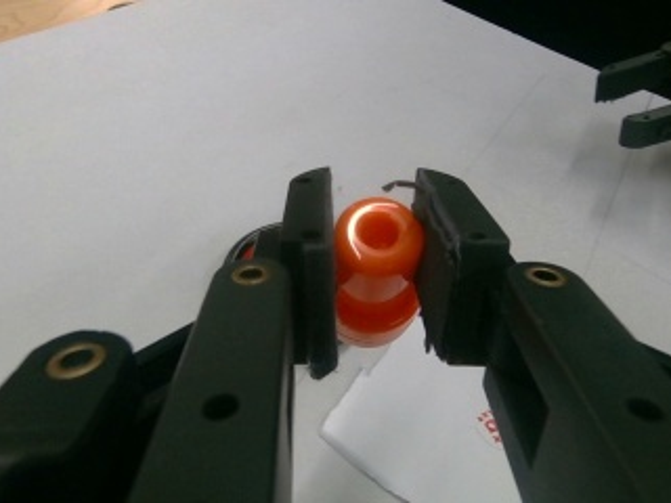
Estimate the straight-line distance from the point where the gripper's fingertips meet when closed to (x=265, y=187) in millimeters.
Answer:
163

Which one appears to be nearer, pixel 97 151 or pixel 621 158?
pixel 97 151

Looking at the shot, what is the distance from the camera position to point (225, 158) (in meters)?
0.269

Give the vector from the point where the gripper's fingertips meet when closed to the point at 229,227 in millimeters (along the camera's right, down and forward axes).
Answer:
(-61, -8, 130)

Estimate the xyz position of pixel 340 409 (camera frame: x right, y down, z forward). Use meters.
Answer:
(0.002, 0.065, 0.187)

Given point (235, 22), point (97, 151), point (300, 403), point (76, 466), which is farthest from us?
point (235, 22)

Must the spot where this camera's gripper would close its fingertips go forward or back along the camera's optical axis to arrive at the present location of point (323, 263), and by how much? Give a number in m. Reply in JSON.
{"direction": "back", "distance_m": 0.026}

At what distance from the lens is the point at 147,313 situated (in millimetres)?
200

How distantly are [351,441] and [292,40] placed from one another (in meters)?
0.314

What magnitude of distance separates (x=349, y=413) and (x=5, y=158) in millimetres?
220

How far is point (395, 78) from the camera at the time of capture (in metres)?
0.361

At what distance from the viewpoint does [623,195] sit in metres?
0.317

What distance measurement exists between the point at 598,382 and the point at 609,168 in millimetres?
339

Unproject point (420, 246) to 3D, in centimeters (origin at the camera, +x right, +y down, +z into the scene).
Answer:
(1.9, -0.1, 10.2)

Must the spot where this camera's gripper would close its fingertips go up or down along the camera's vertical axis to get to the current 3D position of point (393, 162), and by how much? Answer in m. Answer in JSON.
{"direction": "up", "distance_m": 0.053}

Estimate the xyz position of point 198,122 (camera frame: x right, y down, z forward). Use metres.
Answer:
(-0.086, -0.081, 0.286)

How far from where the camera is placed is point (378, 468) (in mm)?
175

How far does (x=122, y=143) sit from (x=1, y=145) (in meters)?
0.060

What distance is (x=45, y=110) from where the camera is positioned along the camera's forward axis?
10.55 inches

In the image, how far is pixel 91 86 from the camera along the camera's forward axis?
0.948 feet

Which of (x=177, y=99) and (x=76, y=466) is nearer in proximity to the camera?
(x=76, y=466)

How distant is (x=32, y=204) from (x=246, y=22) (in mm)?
237

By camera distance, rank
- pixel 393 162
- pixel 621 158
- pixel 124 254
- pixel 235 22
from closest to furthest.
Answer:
pixel 124 254
pixel 393 162
pixel 621 158
pixel 235 22

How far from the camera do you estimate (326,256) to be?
0.267ft

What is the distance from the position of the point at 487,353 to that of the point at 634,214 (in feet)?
0.932

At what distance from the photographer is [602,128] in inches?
14.58

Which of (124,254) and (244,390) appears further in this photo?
(124,254)
